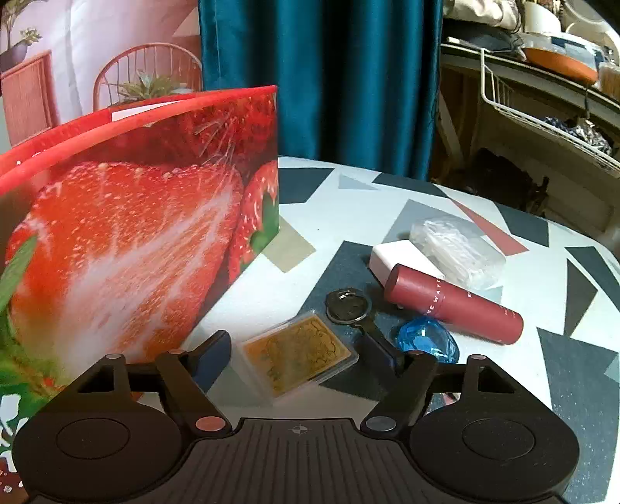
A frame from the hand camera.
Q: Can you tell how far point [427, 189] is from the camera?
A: Approx. 378 mm
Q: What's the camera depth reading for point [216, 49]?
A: Approx. 383 mm
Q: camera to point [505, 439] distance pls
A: Approx. 42 mm
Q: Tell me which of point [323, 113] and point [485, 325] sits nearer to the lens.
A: Point [485, 325]
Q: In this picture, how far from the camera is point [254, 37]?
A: Approx. 364 mm
